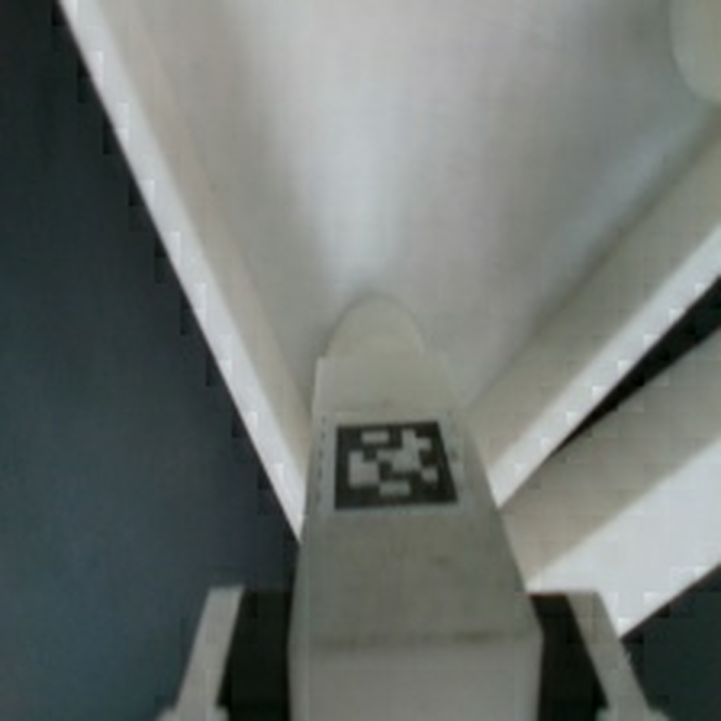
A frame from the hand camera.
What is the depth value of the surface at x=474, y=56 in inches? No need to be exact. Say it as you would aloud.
five inches
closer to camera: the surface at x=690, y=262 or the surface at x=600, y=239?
the surface at x=690, y=262
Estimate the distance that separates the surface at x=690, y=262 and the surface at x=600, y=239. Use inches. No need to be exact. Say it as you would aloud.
one inch
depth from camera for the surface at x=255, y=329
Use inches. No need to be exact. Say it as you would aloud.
five inches
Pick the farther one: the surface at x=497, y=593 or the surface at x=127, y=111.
the surface at x=127, y=111
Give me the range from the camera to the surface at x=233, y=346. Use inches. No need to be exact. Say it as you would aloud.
five inches
